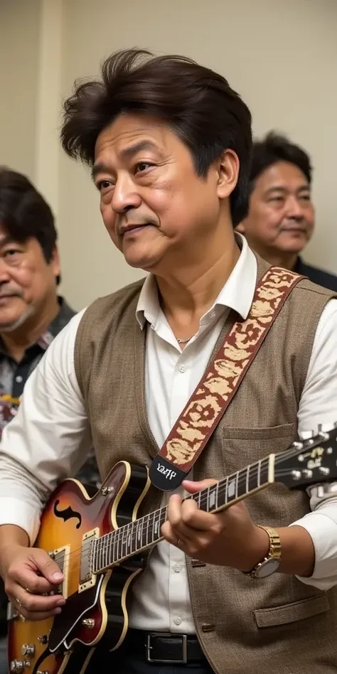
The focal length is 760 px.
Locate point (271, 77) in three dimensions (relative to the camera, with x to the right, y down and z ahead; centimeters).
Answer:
(33, -83, 245)

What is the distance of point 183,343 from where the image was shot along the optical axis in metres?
1.46

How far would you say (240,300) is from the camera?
1393 mm

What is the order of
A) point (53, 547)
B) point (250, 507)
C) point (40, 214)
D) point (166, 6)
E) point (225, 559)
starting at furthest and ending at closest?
point (166, 6), point (40, 214), point (53, 547), point (250, 507), point (225, 559)

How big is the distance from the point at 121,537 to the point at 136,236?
54 cm

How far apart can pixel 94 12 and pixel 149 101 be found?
1761mm

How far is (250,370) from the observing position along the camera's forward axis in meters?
1.33

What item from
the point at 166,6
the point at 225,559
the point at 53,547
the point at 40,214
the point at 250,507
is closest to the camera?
the point at 225,559

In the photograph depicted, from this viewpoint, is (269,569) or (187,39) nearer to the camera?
(269,569)

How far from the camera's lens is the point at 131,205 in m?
1.40

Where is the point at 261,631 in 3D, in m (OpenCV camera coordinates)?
(0.15, 0.49, 1.26)

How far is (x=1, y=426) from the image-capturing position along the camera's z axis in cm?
207

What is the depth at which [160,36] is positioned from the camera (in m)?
2.72

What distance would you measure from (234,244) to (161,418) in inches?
14.9

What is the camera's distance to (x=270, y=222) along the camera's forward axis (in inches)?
101

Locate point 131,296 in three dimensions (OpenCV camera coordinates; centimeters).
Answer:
(-8, -9, 163)

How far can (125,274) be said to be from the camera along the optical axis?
9.23ft

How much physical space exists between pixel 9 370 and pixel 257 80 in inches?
48.0

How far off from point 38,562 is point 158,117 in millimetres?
886

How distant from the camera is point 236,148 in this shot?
59.0 inches

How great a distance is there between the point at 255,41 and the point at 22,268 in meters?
1.08

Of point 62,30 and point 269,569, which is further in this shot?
point 62,30
